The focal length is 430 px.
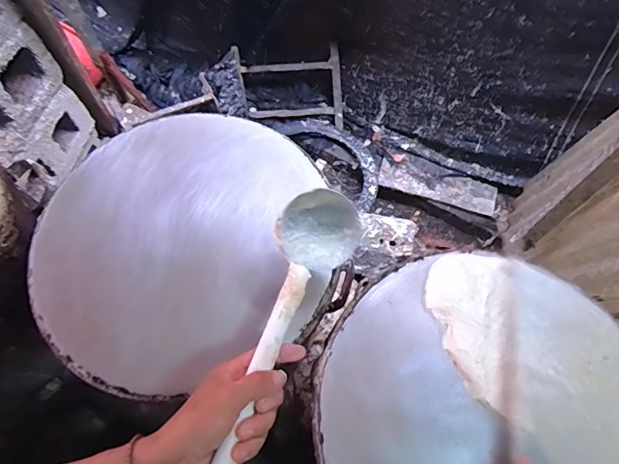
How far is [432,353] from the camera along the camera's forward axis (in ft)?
1.612

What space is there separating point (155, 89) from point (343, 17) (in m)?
0.886

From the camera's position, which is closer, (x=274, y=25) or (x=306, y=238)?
(x=306, y=238)

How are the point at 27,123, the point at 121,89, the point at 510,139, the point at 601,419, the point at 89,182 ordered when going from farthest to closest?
the point at 121,89, the point at 510,139, the point at 27,123, the point at 89,182, the point at 601,419

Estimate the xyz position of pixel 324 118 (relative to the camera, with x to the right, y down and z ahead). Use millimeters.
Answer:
(56, -430, 1634)

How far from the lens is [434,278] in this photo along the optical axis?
1.739ft

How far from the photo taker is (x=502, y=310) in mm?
507

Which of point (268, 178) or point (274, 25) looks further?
point (274, 25)

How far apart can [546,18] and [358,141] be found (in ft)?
2.291

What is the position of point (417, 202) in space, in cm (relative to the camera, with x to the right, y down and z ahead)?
(38.7, -10.7, 155.0)

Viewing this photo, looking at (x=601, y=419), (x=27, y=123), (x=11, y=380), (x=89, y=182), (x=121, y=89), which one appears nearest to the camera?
(x=601, y=419)

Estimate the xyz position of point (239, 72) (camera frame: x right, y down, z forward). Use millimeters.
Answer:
(-260, -590, 1593)

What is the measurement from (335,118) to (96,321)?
127.0cm

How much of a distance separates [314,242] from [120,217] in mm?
262

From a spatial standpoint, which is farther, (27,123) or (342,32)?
(342,32)

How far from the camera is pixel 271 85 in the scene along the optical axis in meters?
1.645

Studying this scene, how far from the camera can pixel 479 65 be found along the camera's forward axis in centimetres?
124.0

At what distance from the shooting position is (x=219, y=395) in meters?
0.359

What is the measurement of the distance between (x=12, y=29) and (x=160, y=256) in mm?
883

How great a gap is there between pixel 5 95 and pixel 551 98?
1425 millimetres

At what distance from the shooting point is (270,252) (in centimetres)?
53.9

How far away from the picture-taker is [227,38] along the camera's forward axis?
5.044ft

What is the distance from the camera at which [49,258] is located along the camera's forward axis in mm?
546
